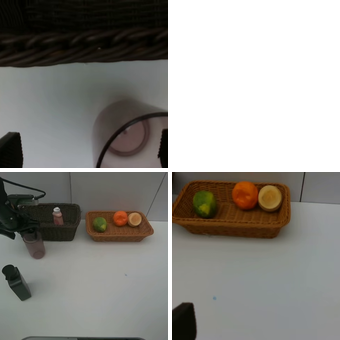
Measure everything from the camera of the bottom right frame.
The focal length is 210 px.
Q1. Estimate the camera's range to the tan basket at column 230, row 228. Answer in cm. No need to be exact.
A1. Around 51 centimeters.

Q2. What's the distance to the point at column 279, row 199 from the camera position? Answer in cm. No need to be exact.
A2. I'd estimate 56 centimeters.

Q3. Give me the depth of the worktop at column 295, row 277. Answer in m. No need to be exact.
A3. It's 0.45 meters away.

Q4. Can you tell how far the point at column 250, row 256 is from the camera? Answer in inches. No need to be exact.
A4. It's roughly 20 inches from the lens.

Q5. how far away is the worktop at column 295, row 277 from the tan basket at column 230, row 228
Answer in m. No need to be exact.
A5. Around 0.19 meters, point to point.

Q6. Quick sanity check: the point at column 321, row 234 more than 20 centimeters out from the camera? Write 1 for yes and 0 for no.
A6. 1

